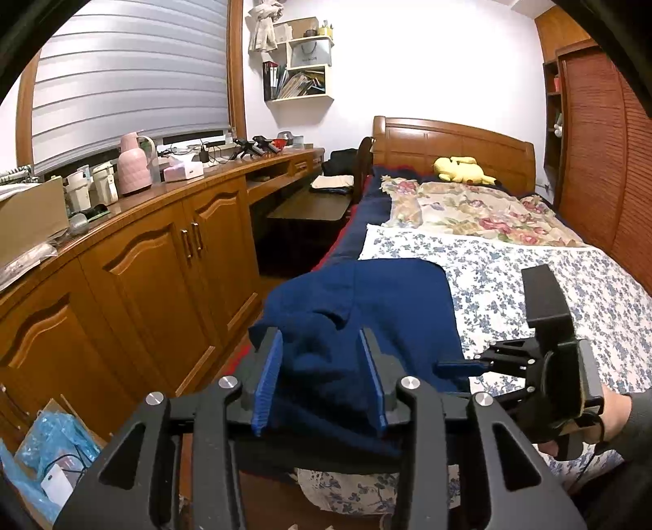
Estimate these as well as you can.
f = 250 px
Estimate the real-world distance between the spot at pixel [208, 271] and the spot at pixel [274, 365]. I need it in centimeters. Answer: 81.7
So how far is the spot at pixel [235, 68] from the spot at pixel [330, 101]? I need it in centimeters. Answer: 83.6
Is it more than 300 cm from the camera to the yellow plush toy? Answer: No.
Give an estimate of the distance between the spot at pixel [128, 257] and the pink jug seen at [134, 165]. I need it in centimeters. Answer: 40.1
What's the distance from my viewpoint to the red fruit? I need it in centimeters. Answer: Red fruit not found.
Which of the spot at pixel [413, 75] or the long wooden cabinet seen at [155, 261] is the shorter distance from the camera? Answer: long wooden cabinet seen at [155, 261]
